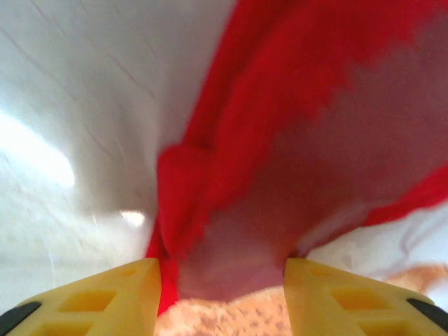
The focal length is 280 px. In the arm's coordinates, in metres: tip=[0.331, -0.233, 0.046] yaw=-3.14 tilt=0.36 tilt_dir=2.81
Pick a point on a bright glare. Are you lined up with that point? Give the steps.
Bright glare: at (19, 141)
Going straight down, the gripper lands at: (211, 247)
Gap right in the picture ≈ -0.050 m
Gap up in the picture ≈ 0.046 m
Picture right, in the arm's axes = (cos(yaw), sin(yaw)) = (cos(-3.14), sin(-3.14)) = (-1.000, -0.002)
Picture up, in the arm's axes = (-sin(yaw), cos(yaw)) = (0.002, -1.000)
Move = gap right · picture right + gap up · picture up = -0.050 · (-1.000, -0.002) + 0.046 · (0.002, -1.000) = (0.050, -0.046) m
Goal = tip + move = (0.331, -0.233) + (0.050, -0.046) = (0.381, -0.279) m
Length of the move = √(0.050² + (-0.046)²) = 0.068 m
Lined up (within 0.02 m)? 0.068 ≥ 0.02, so no
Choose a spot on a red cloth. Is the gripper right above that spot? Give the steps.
Red cloth: at (204, 171)
Going straight down, the gripper lands at: (211, 247)
Gap right in the picture ≈ 0.000 m
Gap up in the picture ≈ 0.031 m
Picture right, in the arm's axes = (cos(yaw), sin(yaw)) = (cos(-3.14), sin(-3.14)) = (-1.000, -0.002)
Picture up, in the arm's axes = (-sin(yaw), cos(yaw)) = (0.002, -1.000)
Move = gap right · picture right + gap up · picture up = 0.000 · (-1.000, -0.002) + 0.031 · (0.002, -1.000) = (0.000, -0.031) m
Goal = tip + move = (0.331, -0.233) + (0.000, -0.031) = (0.331, -0.264) m
Length of the move = √(0.000² + (-0.031)²) = 0.031 m
Lined up (within 0.02 m)? 0.031 ≥ 0.02, so no
